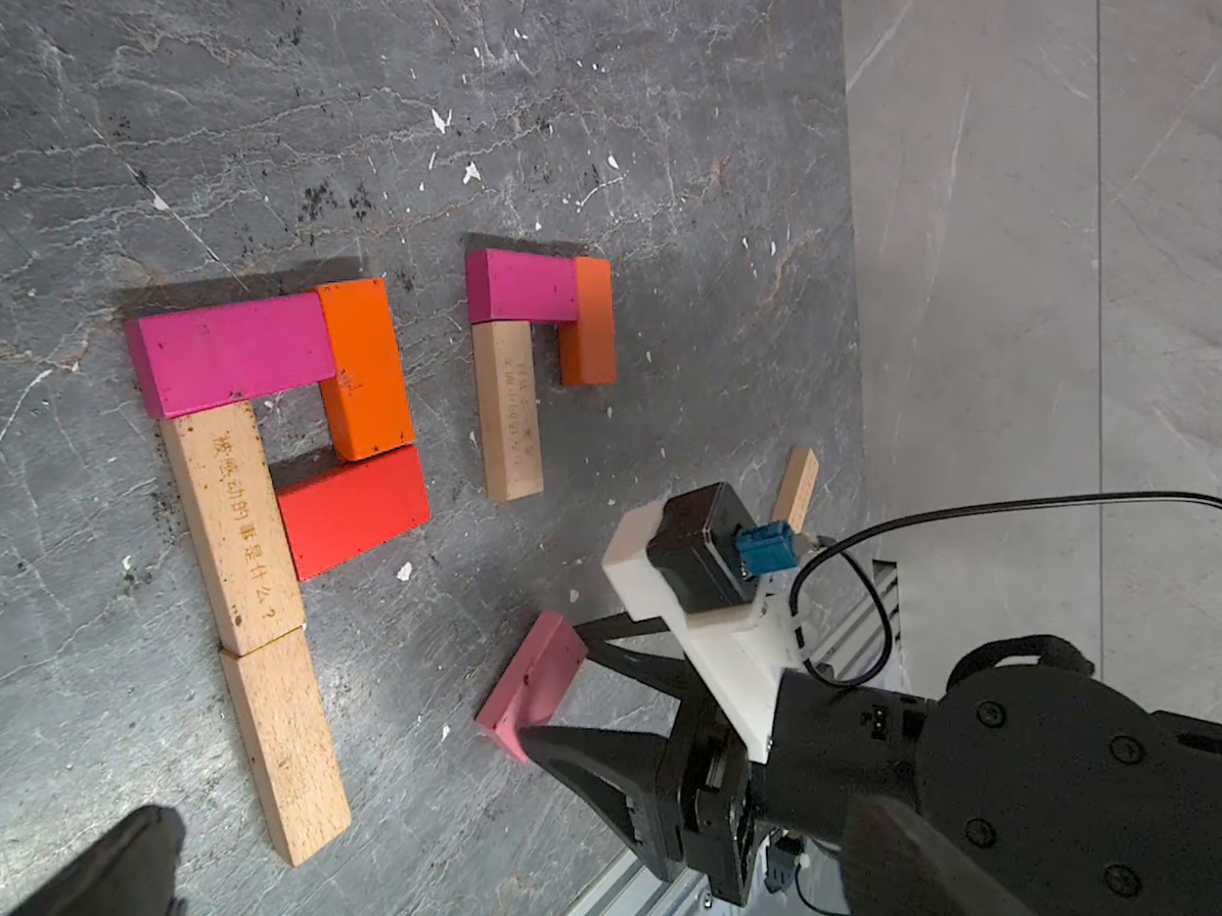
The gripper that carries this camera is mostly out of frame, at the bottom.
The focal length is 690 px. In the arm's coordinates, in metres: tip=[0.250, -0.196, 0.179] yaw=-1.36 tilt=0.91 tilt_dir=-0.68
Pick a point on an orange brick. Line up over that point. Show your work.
Orange brick: at (365, 399)
Where the gripper would land: (137, 663)
Error right in the picture ≈ 0.068 m
Error up in the picture ≈ 0.080 m
Picture right, in the arm's axes = (cos(yaw), sin(yaw)) = (cos(-1.36), sin(-1.36)) = (0.209, -0.978)
Picture up, in the arm's axes = (-sin(yaw), cos(yaw)) = (0.978, 0.209)
Move = error right × picture right + error up × picture up = 0.068 × (0.209, -0.978) + 0.080 × (0.978, 0.209) = (0.092, -0.050) m
Target = tip + move = (0.250, -0.196) + (0.092, -0.050) = (0.342, -0.246) m
Length of the move = √(0.092² + (-0.050)²) = 0.105 m
Lined up already (within 0.02 m)? 0.105 ≥ 0.02, so no
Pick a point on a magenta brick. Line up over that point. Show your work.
Magenta brick: at (235, 352)
Where the gripper would land: (137, 663)
Error right in the picture ≈ 0.020 m
Error up in the picture ≈ 0.091 m
Picture right, in the arm's axes = (cos(yaw), sin(yaw)) = (cos(-1.36), sin(-1.36)) = (0.209, -0.978)
Picture up, in the arm's axes = (-sin(yaw), cos(yaw)) = (0.978, 0.209)
Move = error right × picture right + error up × picture up = 0.020 × (0.209, -0.978) + 0.091 × (0.978, 0.209) = (0.093, -0.001) m
Target = tip + move = (0.250, -0.196) + (0.093, -0.001) = (0.343, -0.197) m
Length of the move = √(0.093² + (-0.001)²) = 0.093 m
Lined up already (within 0.02 m)? 0.093 ≥ 0.02, so no
